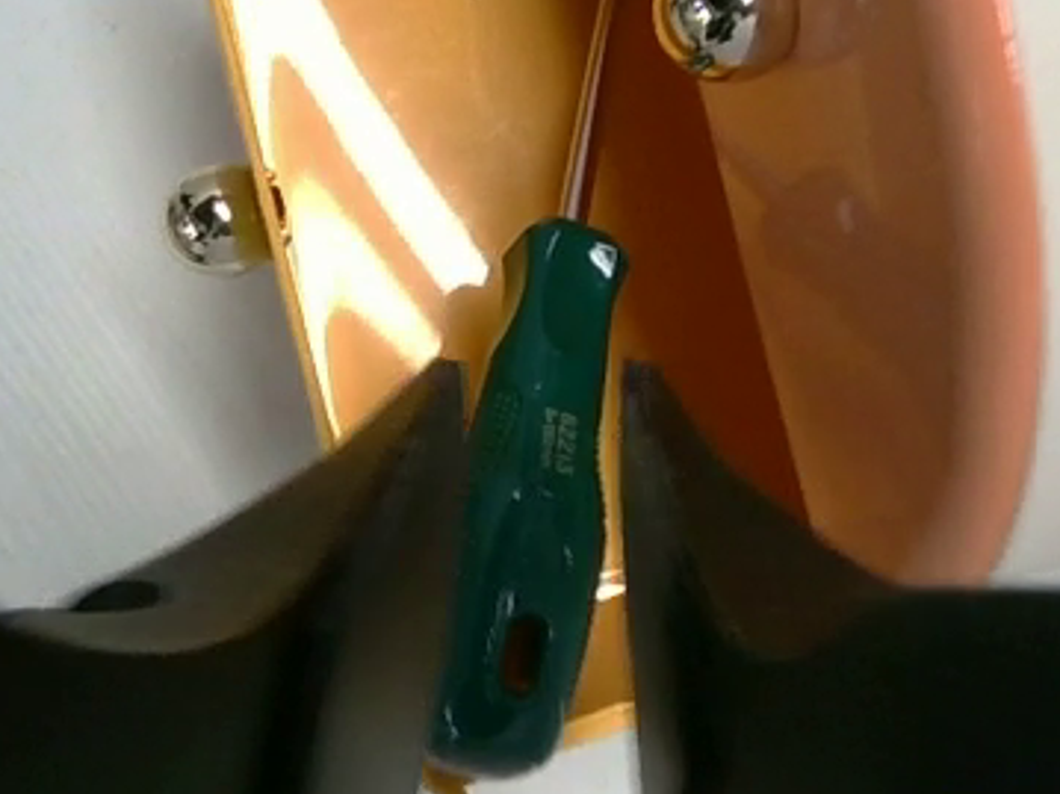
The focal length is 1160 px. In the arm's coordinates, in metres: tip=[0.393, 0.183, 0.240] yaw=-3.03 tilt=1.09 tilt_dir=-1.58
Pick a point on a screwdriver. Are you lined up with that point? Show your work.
Screwdriver: at (532, 509)
Going straight down, the gripper lands at: (497, 404)
Gap right in the image ≈ 0.005 m
Gap up in the image ≈ -0.017 m
Image right, in the arm's axes = (cos(yaw), sin(yaw)) = (cos(-3.03), sin(-3.03)) = (-0.994, -0.111)
Image up, in the arm's axes = (-sin(yaw), cos(yaw)) = (0.111, -0.994)
Move = gap right * image right + gap up * image up = 0.005 * (-0.994, -0.111) + (-0.017) * (0.111, -0.994) = (-0.007, 0.016) m
New position = tip + move = (0.393, 0.183) + (-0.007, 0.016) = (0.386, 0.199) m
Length of the move = sqrt((-0.007)^2 + 0.016^2) = 0.017 m
Lined up (within 0.02 m)? 0.017 < 0.02, so yes
